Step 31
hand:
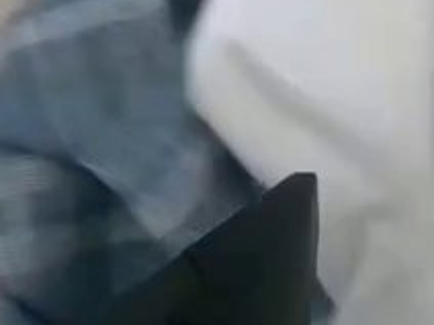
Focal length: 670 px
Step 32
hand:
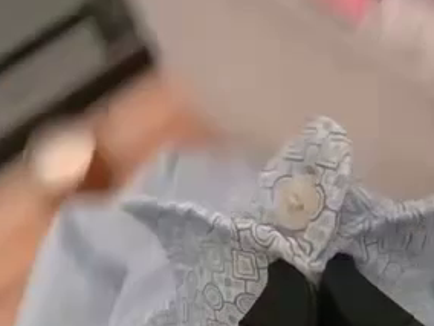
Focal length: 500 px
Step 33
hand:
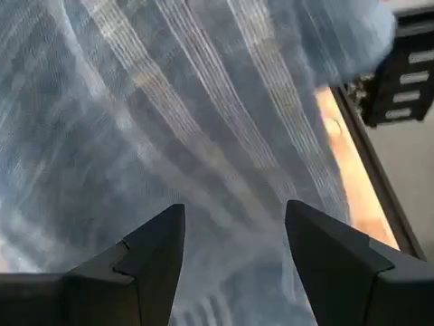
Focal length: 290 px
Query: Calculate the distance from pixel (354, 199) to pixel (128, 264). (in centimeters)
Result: 33.5
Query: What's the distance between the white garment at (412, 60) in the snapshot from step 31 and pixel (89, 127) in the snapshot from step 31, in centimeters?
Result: 7.0
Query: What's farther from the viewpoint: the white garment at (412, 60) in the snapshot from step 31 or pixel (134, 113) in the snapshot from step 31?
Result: pixel (134, 113) in the snapshot from step 31
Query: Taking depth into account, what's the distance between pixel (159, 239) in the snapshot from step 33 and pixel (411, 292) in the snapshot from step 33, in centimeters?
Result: 5.3
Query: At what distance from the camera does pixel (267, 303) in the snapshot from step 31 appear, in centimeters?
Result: 7.2
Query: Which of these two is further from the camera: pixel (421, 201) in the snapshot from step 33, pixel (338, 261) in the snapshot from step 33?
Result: pixel (421, 201) in the snapshot from step 33
